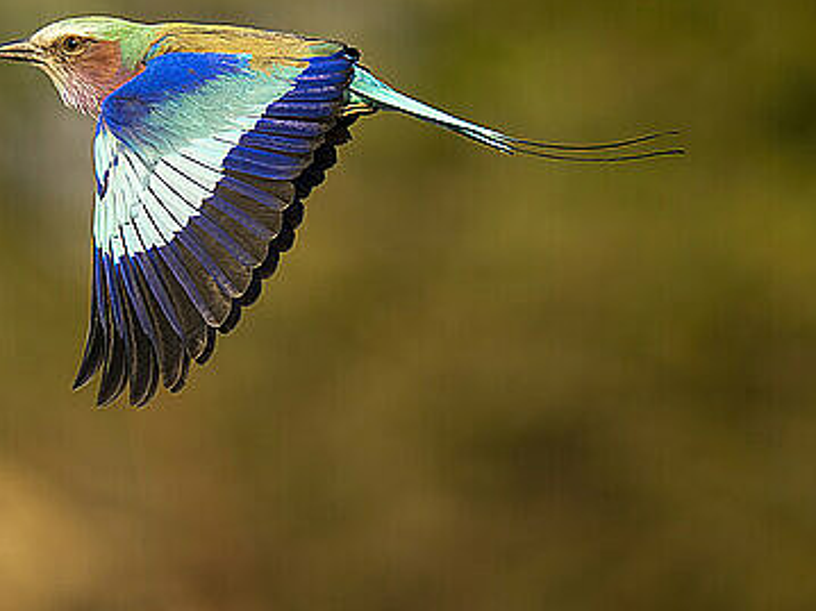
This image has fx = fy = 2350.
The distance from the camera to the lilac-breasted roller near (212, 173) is 1.239 metres.
